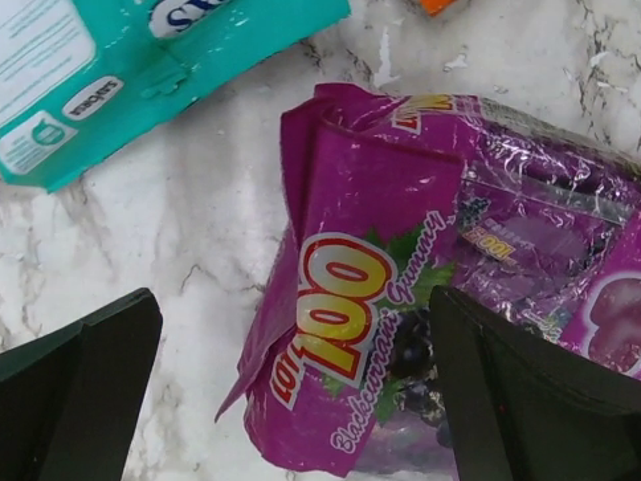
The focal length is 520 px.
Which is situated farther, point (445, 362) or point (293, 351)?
point (293, 351)

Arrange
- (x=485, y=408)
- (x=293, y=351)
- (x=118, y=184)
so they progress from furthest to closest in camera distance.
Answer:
(x=118, y=184), (x=293, y=351), (x=485, y=408)

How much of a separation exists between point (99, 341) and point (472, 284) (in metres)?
0.108

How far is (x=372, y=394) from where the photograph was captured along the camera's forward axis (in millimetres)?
169

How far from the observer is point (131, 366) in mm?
126

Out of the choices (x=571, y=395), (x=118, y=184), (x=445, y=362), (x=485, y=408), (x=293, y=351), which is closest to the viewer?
(x=571, y=395)

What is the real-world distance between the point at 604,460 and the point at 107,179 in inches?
7.59

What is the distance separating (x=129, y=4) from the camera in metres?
0.150

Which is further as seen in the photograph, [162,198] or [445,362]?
[162,198]

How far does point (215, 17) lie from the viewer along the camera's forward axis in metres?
0.154

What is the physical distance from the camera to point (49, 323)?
233 mm

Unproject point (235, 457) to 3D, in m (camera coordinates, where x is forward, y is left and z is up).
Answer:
(0.263, 0.043, -0.110)

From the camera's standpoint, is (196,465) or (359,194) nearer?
(359,194)

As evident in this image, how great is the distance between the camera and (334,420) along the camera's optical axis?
0.174m

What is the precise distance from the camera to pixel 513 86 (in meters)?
0.189

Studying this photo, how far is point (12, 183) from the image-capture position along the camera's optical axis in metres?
0.187

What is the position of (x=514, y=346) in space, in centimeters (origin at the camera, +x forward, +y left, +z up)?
(9.7, -3.6, -2.0)

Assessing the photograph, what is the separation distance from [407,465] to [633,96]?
0.158 meters

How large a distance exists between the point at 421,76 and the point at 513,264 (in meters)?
0.076

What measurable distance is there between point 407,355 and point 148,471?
0.575 ft

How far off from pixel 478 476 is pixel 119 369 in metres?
0.082

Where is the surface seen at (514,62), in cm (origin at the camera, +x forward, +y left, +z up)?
(18.5, -7.0, 6.4)

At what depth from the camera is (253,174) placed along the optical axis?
203 millimetres
